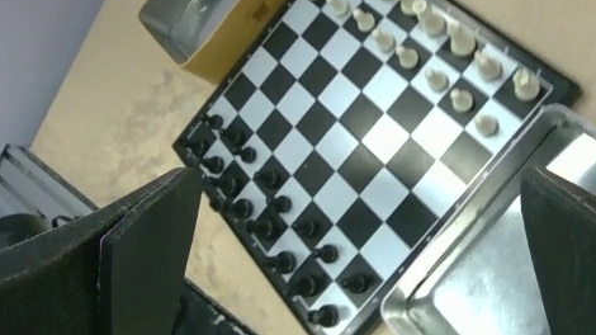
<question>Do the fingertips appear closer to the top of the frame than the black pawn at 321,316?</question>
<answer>Yes.</answer>
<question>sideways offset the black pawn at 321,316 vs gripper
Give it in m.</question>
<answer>0.031 meters to the left, approximately.</answer>
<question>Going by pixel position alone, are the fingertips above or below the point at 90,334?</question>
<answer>The fingertips appear above the point at 90,334 in the picture.</answer>
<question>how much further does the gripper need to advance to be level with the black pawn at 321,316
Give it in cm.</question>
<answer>6.6 centimeters.</answer>
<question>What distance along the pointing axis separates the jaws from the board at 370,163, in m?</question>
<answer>The board at 370,163: 0.176 meters.</answer>
